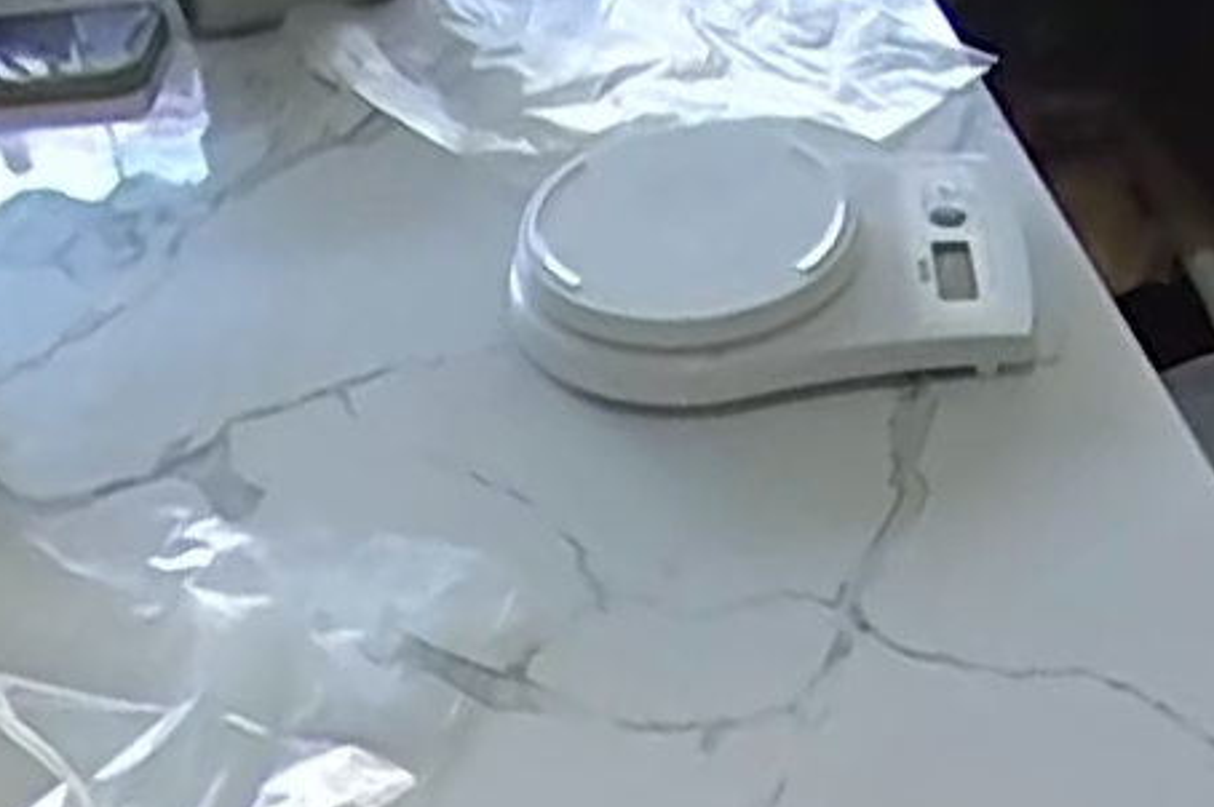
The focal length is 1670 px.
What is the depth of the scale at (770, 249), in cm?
63.7
